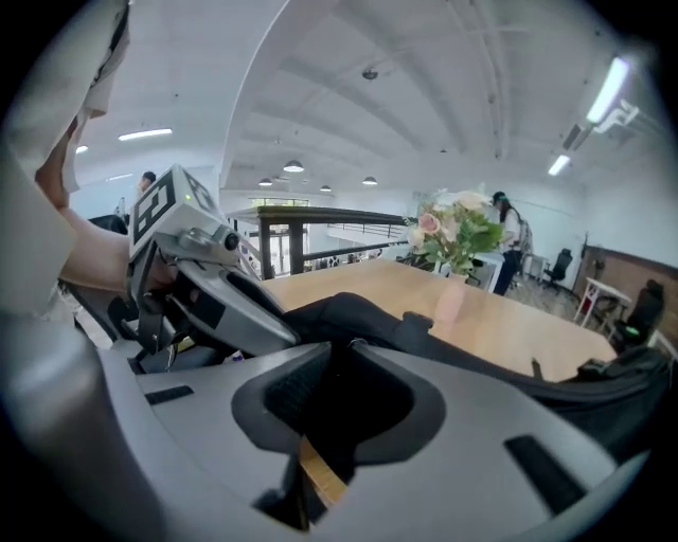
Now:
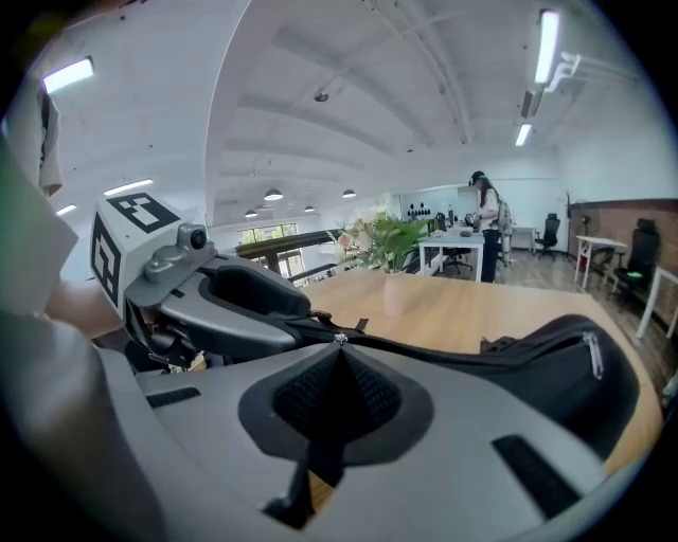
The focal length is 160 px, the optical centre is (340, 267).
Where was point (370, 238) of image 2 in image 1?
[458, 229]
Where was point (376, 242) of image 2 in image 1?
[462, 236]
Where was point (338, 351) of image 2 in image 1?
on the gripper
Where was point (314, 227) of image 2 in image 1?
[327, 208]
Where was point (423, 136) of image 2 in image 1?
[458, 139]
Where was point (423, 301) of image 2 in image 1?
[469, 309]
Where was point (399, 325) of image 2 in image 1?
[455, 333]
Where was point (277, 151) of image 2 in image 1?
[306, 123]
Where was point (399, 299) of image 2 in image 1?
[458, 304]
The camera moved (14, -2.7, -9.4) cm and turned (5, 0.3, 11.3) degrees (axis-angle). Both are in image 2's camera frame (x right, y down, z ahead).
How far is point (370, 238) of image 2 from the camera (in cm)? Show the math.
Match in image 1: (458, 229)
Lens distortion: too large to triangulate
Depth: about 36.3 cm
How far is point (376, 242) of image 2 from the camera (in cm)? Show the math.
Match in image 1: (462, 236)
Lens distortion: too large to triangulate
Depth: about 36.6 cm
